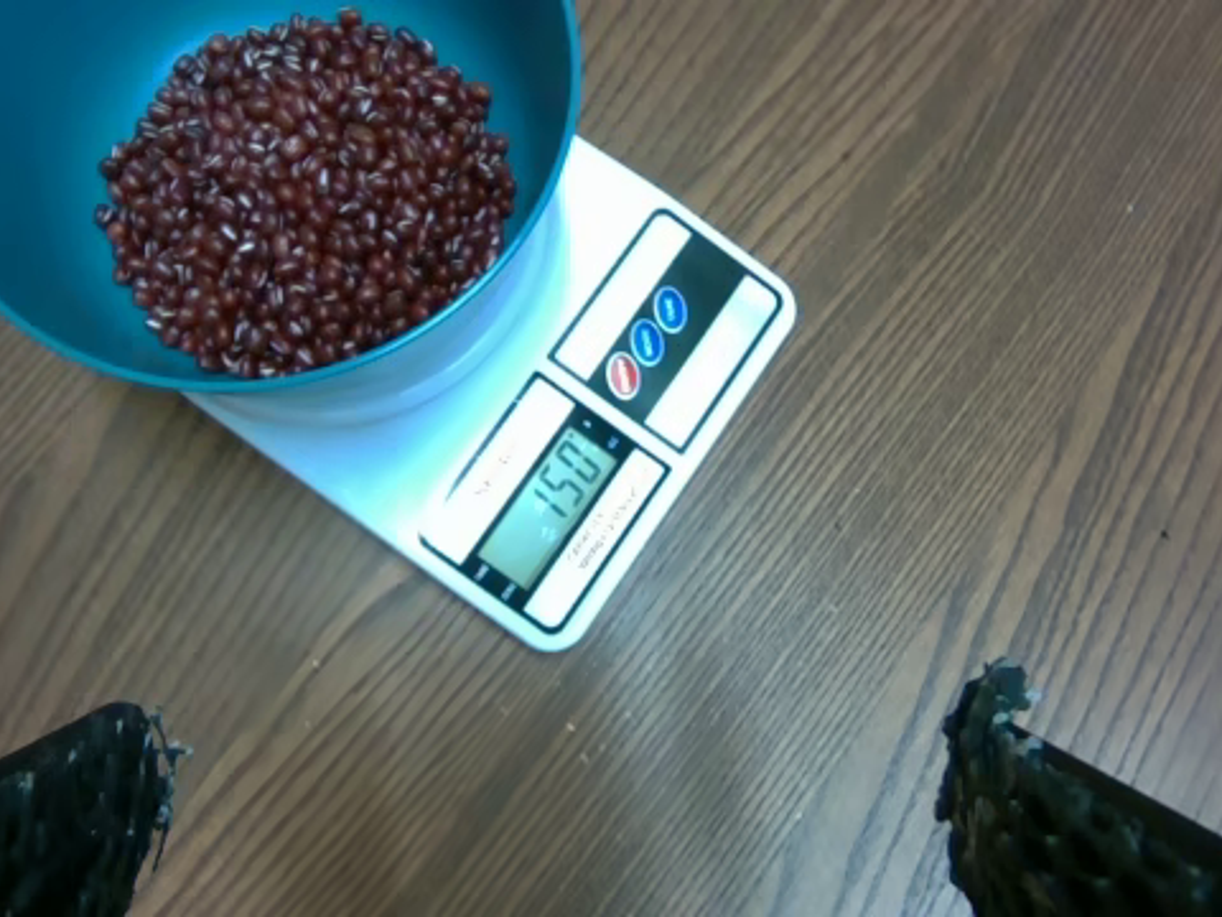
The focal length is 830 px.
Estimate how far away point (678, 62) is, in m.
0.321
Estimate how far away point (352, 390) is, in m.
0.241
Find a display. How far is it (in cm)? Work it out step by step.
Pixel: (546, 510)
Edge pixels: (502, 571), (595, 443)
Size in pixels = √((595 - 502)² + (571 - 443)²) = 158 px
Actual size ≈ 5.1 cm
Distance from the camera = focal length · actual size / size in pixels = 830 · 5.1 / 158 = 26.8 cm
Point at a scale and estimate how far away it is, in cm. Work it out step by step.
Pixel: (505, 447)
Edge pixels: (374, 531), (633, 174)
Size in pixels = √((633 - 374)² + (531 - 174)²) = 441 px
Actual size ≈ 15.0 cm
Distance from the camera = focal length · actual size / size in pixels = 830 · 15.0 / 441 = 28.2 cm
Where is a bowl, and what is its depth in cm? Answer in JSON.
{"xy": [36, 75], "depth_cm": 23.2}
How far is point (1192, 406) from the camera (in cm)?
30.0
